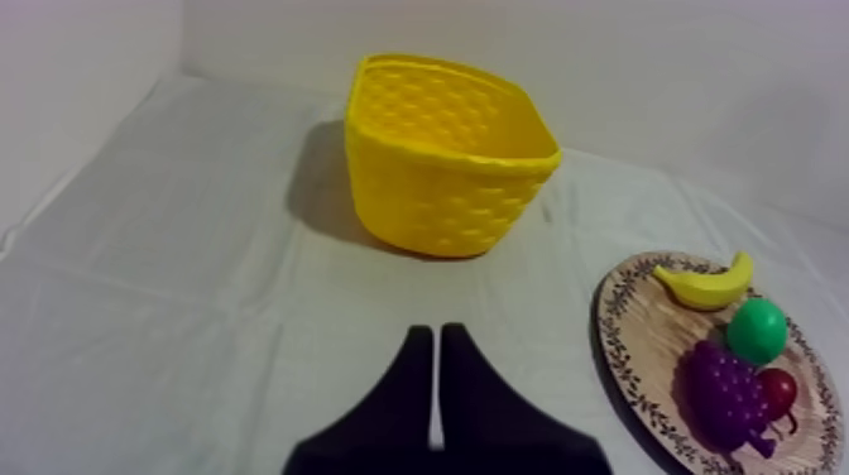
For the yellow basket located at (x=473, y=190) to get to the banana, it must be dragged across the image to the right.
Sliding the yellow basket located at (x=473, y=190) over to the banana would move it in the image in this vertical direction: down.
